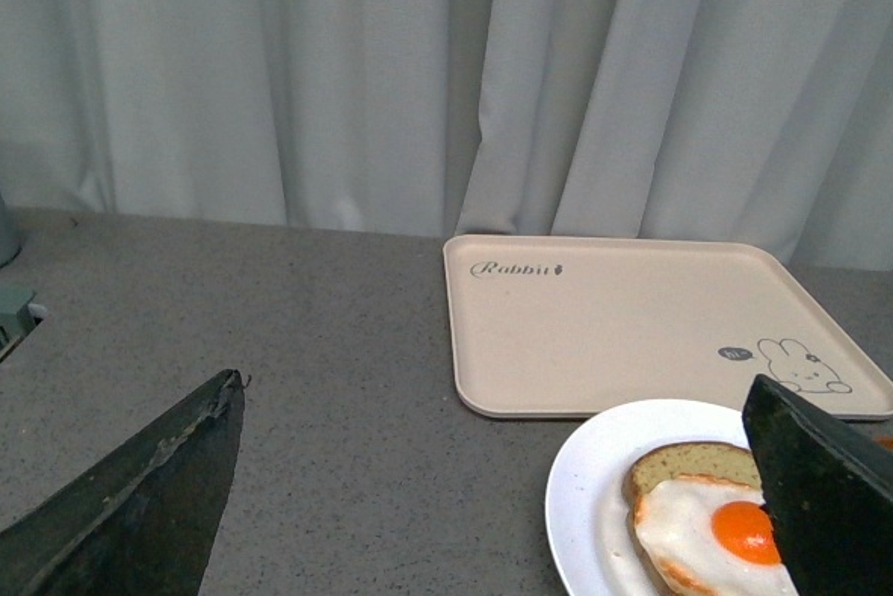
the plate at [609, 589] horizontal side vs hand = right
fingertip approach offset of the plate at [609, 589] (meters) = 0.128
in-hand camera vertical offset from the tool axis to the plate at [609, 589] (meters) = down: 0.255
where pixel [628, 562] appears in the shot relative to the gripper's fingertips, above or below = below
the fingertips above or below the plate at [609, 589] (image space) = above
